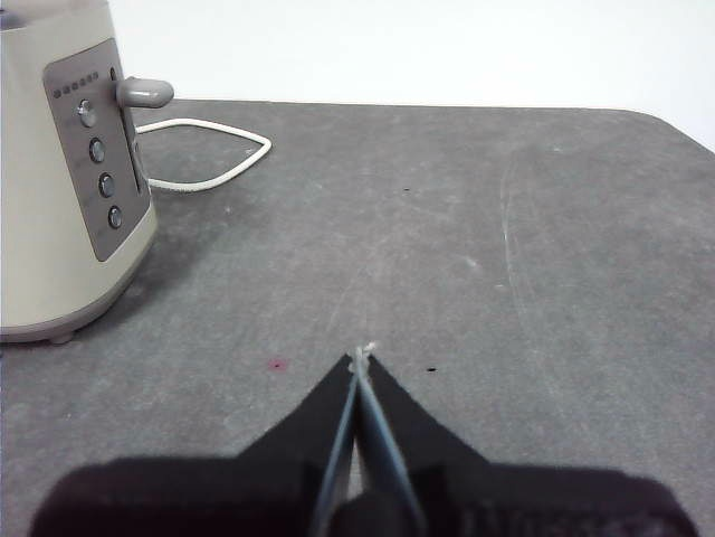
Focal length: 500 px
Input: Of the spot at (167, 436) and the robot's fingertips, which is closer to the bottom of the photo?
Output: The spot at (167, 436).
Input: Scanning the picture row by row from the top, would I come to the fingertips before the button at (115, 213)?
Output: No.
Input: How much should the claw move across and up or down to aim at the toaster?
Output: 6.0 in left, 0.4 in up.
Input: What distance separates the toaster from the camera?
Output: 10.4 in.
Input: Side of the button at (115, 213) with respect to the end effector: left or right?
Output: Left.
